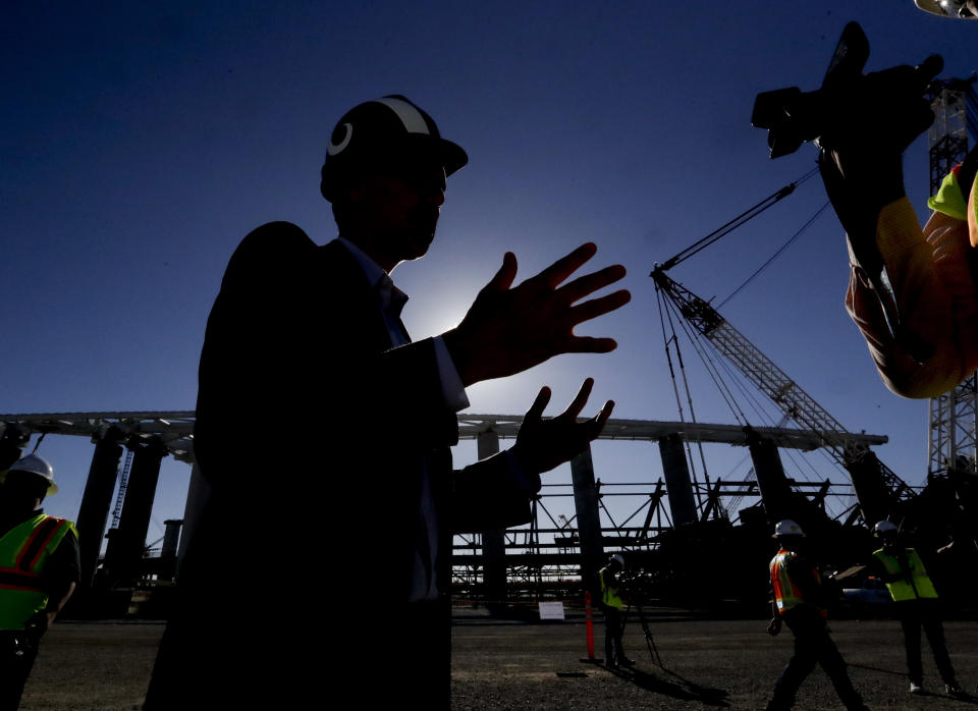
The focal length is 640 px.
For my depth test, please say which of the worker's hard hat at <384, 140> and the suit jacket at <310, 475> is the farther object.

the worker's hard hat

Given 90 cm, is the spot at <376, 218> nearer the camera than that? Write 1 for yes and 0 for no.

0

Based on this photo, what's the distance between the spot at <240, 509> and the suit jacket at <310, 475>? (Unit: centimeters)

13.8 cm

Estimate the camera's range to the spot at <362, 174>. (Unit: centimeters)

145.7 cm

